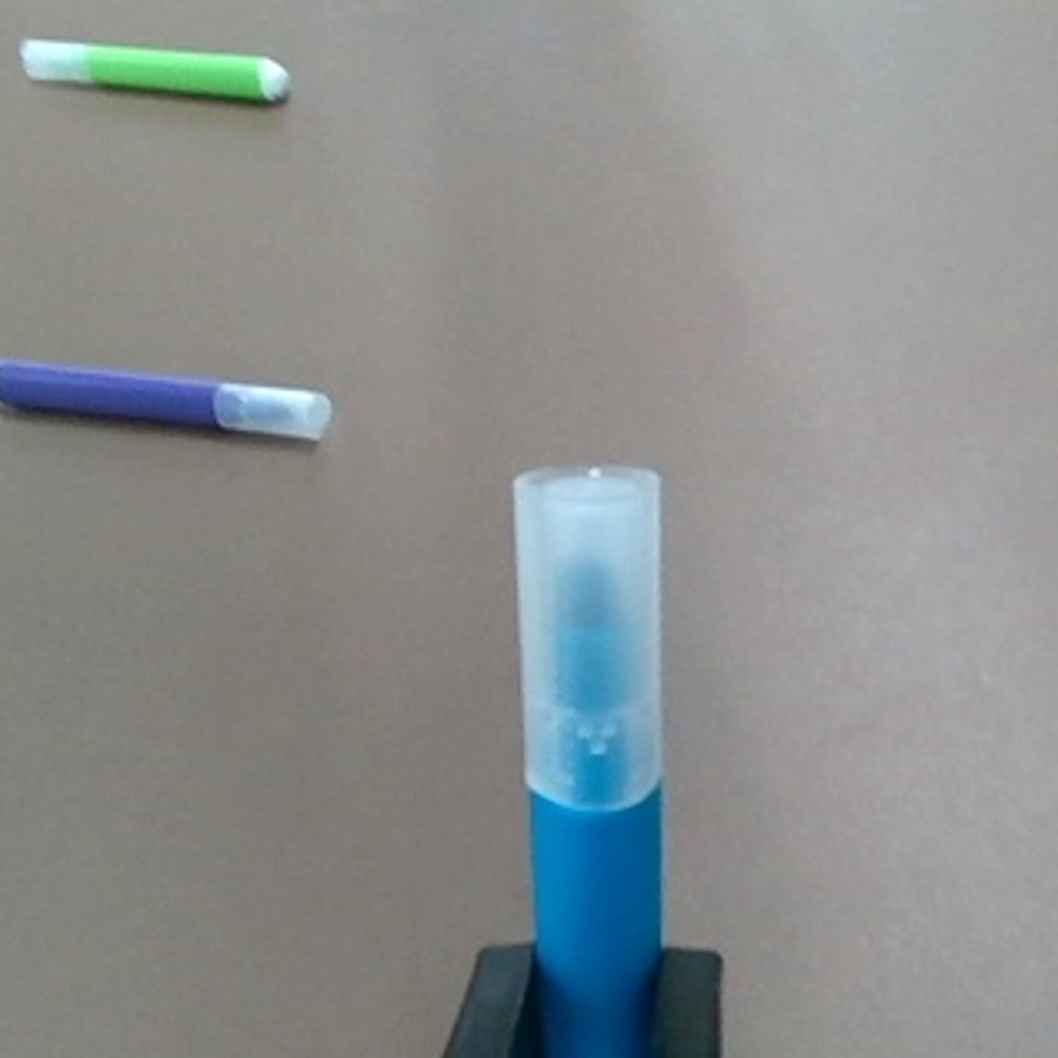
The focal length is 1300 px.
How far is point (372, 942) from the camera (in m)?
0.328
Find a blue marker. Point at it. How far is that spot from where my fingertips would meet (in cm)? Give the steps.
Where the fingertips would meet: at (607, 1036), depth ≈ 16.4 cm
Blue marker: at (585, 525), depth ≈ 13.0 cm
Forward = object depth − fingertip depth = 13.0 − 16.4 = -3.4 cm
Right of the fingertips ≈ 0.0 cm
Down from the fingertips ≈ -6.4 cm
Distance = √(forward² + right² + down²) = √((-3.4)² + 0.0² + (-6.4)²) = 7.2 cm
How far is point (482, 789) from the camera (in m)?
0.346
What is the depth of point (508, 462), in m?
0.404
